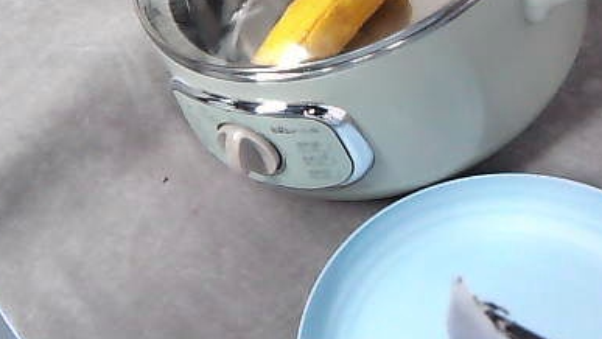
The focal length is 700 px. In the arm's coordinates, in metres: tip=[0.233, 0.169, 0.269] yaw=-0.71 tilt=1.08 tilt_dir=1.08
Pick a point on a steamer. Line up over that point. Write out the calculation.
Steamer: pixel (411, 103)
Where the gripper would land: below the picture
Offset right in the picture: about 0.044 m
Offset up in the picture: about 0.179 m
Picture right, in the arm's axes = (cos(yaw), sin(yaw)) = (cos(-0.71), sin(-0.71)) = (0.758, -0.652)
Picture up, in the arm's axes = (-sin(yaw), cos(yaw)) = (0.652, 0.758)
Move = offset right * picture right + offset up * picture up = 0.044 * (0.758, -0.652) + 0.179 * (0.652, 0.758) = (0.150, 0.107) m
Goal = tip + move = (0.233, 0.169) + (0.150, 0.107) = (0.383, 0.276) m
Distance to move = sqrt(0.150^2 + 0.107^2) = 0.184 m
Lined up before the move (within 0.02 m)? 0.184 >= 0.02, so no
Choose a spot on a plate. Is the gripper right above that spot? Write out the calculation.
Plate: pixel (403, 336)
Where the gripper would land: below the picture
Offset right in the picture: about 0.013 m
Offset up in the picture: about 0.105 m
Picture right, in the arm's axes = (cos(yaw), sin(yaw)) = (cos(-0.71), sin(-0.71)) = (0.758, -0.652)
Picture up, in the arm's axes = (-sin(yaw), cos(yaw)) = (0.652, 0.758)
Move = offset right * picture right + offset up * picture up = 0.013 * (0.758, -0.652) + 0.105 * (0.652, 0.758) = (0.078, 0.071) m
Goal = tip + move = (0.233, 0.169) + (0.078, 0.071) = (0.311, 0.240) m
Distance to move = sqrt(0.078^2 + 0.071^2) = 0.105 m
Lined up (within 0.02 m)? 0.105 >= 0.02, so no
